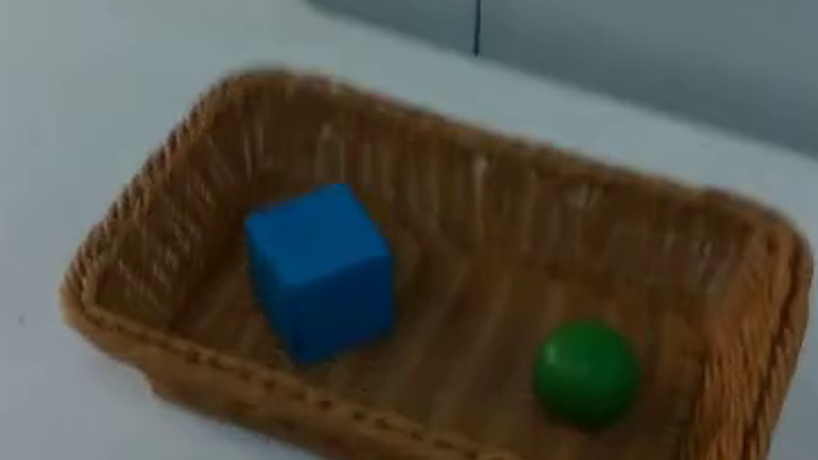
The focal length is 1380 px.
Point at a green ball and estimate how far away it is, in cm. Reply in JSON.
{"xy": [585, 379], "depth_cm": 56.9}
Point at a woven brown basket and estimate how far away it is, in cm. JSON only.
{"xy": [520, 236], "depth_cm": 65.7}
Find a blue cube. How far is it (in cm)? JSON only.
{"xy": [322, 270], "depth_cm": 58.6}
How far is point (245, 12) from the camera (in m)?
0.828
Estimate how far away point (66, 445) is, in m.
0.611
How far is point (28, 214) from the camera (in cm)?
71.3
